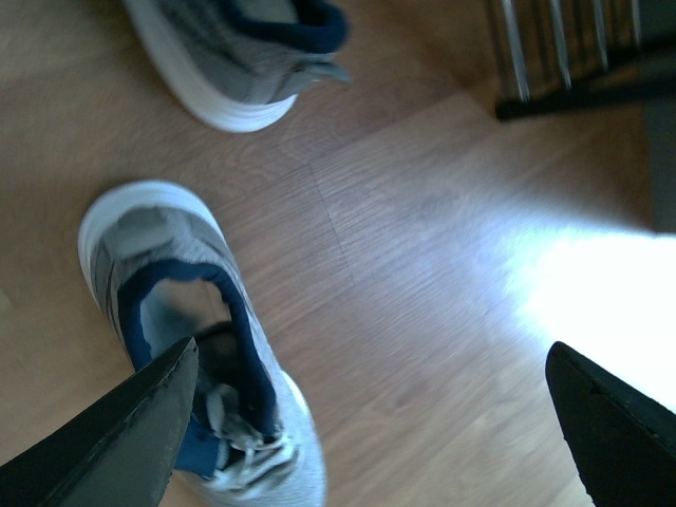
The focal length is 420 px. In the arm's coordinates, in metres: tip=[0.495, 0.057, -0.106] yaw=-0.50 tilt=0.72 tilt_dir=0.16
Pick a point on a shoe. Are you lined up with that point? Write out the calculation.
Shoe: pixel (163, 277)
Spot straight below the gripper: (203, 279)
Offset right in the picture: about -0.018 m
Offset up in the picture: about 0.002 m
Picture right, in the arm's axes = (cos(yaw), sin(yaw)) = (cos(-0.50), sin(-0.50)) = (0.878, -0.479)
Picture up, in the arm's axes = (-sin(yaw), cos(yaw)) = (0.479, 0.878)
Move = offset right * picture right + offset up * picture up = -0.018 * (0.878, -0.479) + 0.002 * (0.479, 0.878) = (-0.015, 0.010) m
New position = tip + move = (0.495, 0.057) + (-0.015, 0.010) = (0.480, 0.067) m
Distance to move = sqrt((-0.015)^2 + 0.010^2) = 0.018 m
Lined up (within 0.02 m)? 0.018 < 0.02, so yes
